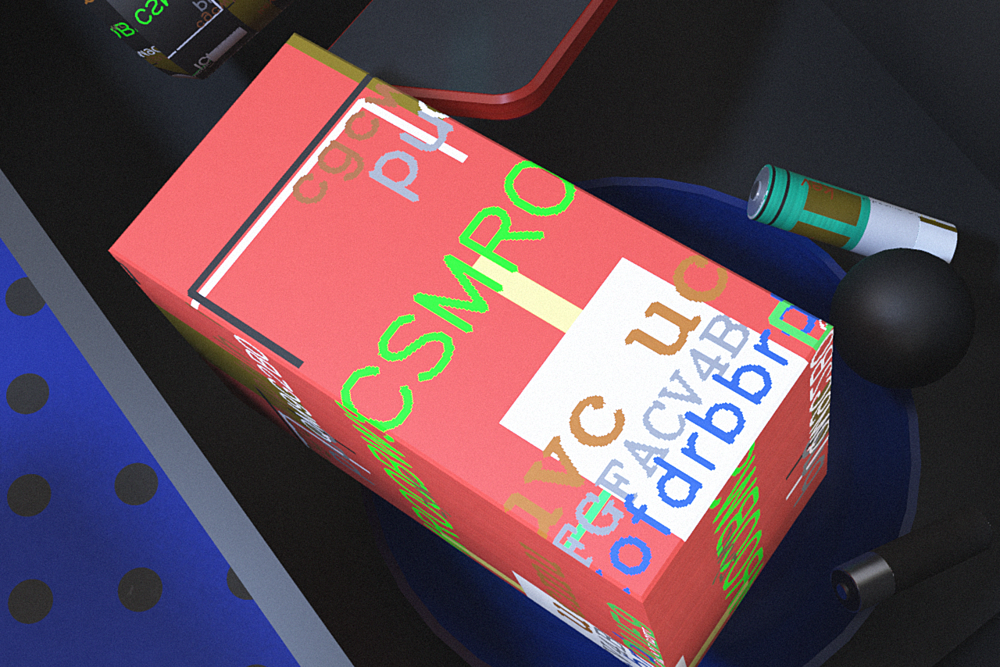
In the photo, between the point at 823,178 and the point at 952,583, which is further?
the point at 823,178

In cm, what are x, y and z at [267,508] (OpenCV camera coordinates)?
(-7.7, 5.8, 50.3)

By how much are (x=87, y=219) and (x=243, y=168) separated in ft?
0.677

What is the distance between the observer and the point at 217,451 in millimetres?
509

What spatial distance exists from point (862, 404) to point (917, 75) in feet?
0.430

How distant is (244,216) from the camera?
1.121ft

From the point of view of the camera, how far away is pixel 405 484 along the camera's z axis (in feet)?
1.170

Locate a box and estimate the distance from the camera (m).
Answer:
[494,351], 0.317 m

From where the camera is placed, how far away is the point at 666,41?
0.562m

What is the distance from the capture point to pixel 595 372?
0.311 m

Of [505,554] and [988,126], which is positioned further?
[988,126]

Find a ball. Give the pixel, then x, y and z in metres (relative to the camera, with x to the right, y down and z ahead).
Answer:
(902, 318), at (0.116, -0.004, 0.441)

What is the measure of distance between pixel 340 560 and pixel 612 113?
188 mm

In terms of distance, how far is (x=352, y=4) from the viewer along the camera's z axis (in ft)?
1.853

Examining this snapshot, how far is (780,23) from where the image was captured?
56.6 cm

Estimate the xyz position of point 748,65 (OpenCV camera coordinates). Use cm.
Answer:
(9.1, -9.8, 56.0)

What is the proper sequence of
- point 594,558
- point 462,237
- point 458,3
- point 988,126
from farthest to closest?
point 988,126
point 458,3
point 462,237
point 594,558

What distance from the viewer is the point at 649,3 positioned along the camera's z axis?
56.7 cm

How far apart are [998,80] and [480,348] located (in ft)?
0.879
